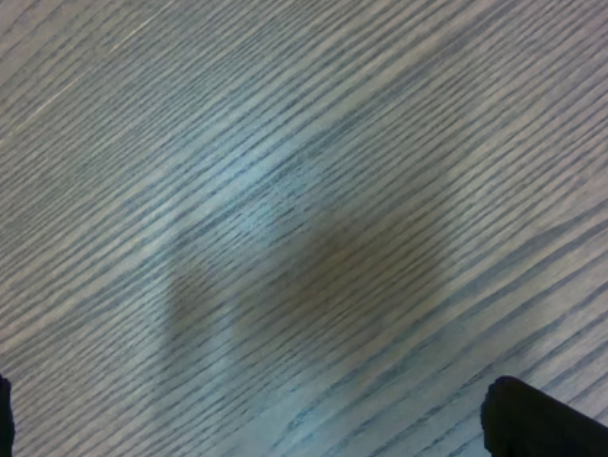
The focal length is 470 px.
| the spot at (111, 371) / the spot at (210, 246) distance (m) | 0.071 |
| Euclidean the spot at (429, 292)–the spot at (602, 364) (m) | 0.072 |
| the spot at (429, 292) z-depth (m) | 0.197 |
